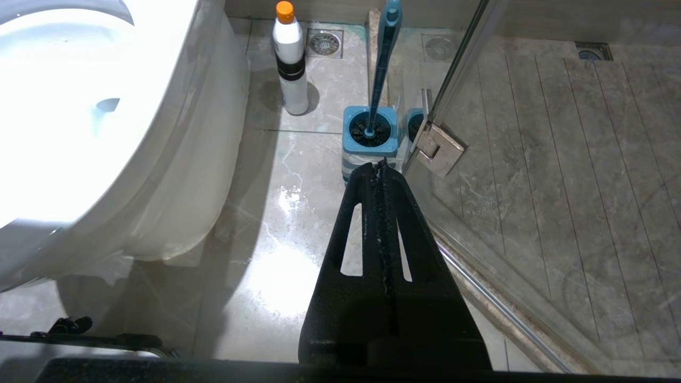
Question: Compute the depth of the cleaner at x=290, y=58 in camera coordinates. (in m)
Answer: 0.680 m

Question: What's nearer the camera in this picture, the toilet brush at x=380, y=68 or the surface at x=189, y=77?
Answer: the surface at x=189, y=77

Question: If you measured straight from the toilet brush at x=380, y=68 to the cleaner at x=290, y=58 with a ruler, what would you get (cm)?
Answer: 27.0 cm

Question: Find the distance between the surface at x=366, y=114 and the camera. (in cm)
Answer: 65.7 cm

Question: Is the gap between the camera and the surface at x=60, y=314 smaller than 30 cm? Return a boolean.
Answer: false

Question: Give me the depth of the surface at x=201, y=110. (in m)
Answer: 0.611 m

